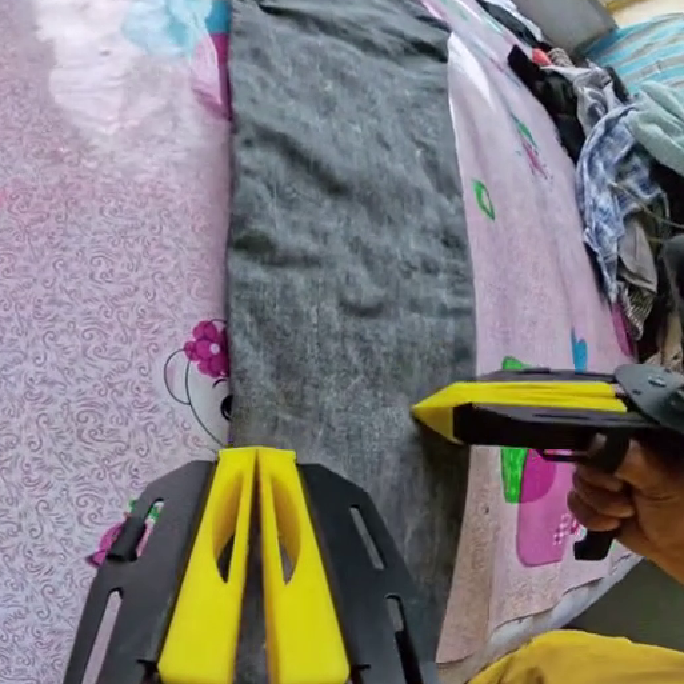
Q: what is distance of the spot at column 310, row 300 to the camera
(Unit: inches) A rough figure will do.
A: approximately 8 in
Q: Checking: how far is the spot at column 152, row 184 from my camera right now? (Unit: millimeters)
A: approximately 177 mm
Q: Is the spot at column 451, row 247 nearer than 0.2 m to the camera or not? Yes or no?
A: no
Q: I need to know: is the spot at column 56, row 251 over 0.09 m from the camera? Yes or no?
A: yes
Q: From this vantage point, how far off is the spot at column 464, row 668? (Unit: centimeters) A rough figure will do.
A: approximately 22 cm
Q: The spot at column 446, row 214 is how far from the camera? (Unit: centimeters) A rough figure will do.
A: approximately 29 cm
